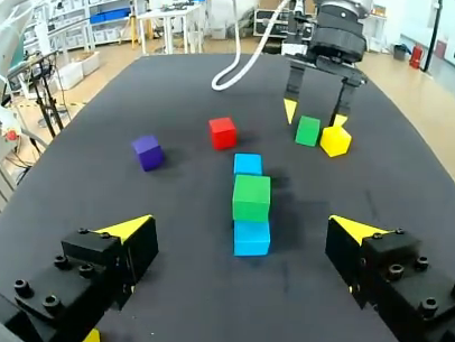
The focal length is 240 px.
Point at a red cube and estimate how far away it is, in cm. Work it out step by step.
Location: (222, 127)
Edges: (221, 118), (225, 148)
Size in the image = sqrt((225 - 221)^2 + (148 - 118)^2) = 30 px
Real size: about 4.1 cm
Distance = focal length * real size / size in the image = 240 * 4.1 / 30 = 32.8 cm
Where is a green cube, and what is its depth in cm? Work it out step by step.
Location: (251, 190)
Edges: (249, 220), (252, 175)
Size in the image = sqrt((252 - 249)^2 + (220 - 175)^2) = 45 px
Real size: about 3.9 cm
Distance = focal length * real size / size in the image = 240 * 3.9 / 45 = 20.8 cm
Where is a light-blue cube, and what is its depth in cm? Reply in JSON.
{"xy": [247, 164], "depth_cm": 25.8}
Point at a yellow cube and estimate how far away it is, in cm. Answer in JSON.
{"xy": [336, 139], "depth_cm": 30.7}
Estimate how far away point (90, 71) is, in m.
2.564
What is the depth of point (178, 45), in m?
3.200
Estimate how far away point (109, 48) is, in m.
3.504
